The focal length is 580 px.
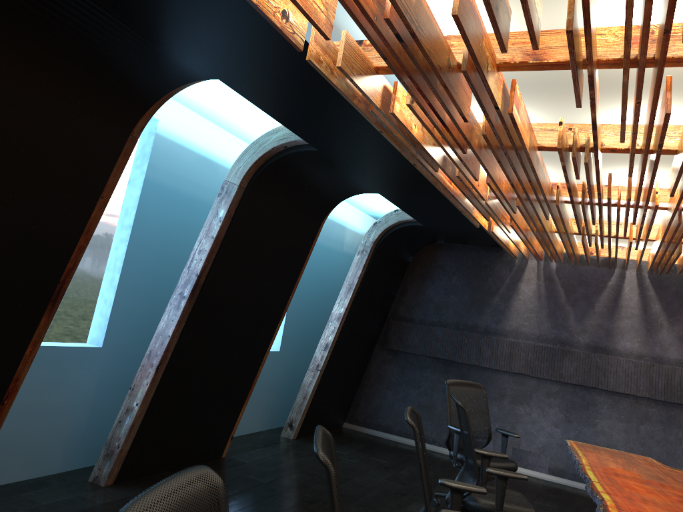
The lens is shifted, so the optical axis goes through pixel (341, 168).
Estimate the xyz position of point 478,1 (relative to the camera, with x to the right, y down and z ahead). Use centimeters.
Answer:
(79, -96, 338)

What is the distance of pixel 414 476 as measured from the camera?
6.92 m

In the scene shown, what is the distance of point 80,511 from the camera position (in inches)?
169

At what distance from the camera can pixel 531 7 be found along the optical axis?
2251 mm

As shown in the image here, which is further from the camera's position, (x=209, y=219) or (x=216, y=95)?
(x=216, y=95)

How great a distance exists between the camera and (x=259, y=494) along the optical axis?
5.33 meters

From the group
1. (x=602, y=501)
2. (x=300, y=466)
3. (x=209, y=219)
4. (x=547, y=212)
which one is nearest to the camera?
(x=602, y=501)

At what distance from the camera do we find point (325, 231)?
9418 mm

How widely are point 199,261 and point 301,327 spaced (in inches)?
160

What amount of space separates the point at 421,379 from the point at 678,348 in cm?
354

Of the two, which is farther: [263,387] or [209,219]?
[263,387]

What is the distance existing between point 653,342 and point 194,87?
6.76 meters

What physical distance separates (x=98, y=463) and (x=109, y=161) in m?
2.80

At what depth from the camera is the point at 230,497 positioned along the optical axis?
16.8 ft

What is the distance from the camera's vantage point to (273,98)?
3976mm

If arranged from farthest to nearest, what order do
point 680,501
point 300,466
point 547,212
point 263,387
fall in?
1. point 263,387
2. point 300,466
3. point 547,212
4. point 680,501

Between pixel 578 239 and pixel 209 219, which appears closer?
pixel 209 219

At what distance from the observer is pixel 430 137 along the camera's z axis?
4215 millimetres

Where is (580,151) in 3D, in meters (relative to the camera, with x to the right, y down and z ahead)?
(1.70, -0.12, 4.16)

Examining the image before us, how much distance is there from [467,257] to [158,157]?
5.22 meters

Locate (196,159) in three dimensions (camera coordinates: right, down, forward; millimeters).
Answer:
(-1603, -95, 6464)

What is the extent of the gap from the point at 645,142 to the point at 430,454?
21.3 feet

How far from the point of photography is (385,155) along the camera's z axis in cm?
490
